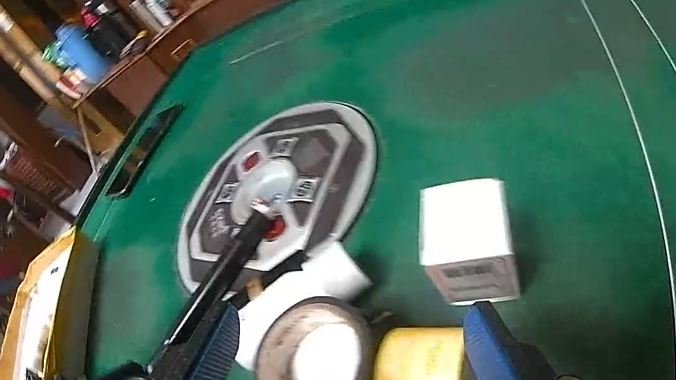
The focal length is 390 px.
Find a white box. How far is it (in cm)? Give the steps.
Pixel: (468, 238)
Endpoints: (419, 251), (512, 236)
Apparent span = sqrt((512 - 419)^2 + (251 - 236)^2) = 94 px
Physical span ≈ 3.6 cm
Depth = focal length * physical span / apparent span = 390 * 3.6 / 94 = 14.9 cm
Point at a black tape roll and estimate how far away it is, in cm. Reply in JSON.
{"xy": [313, 362], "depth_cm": 15.2}
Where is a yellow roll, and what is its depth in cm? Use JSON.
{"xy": [423, 375], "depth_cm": 12.3}
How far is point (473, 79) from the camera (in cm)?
25.9
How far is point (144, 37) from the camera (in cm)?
137.5
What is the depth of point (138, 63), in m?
1.377
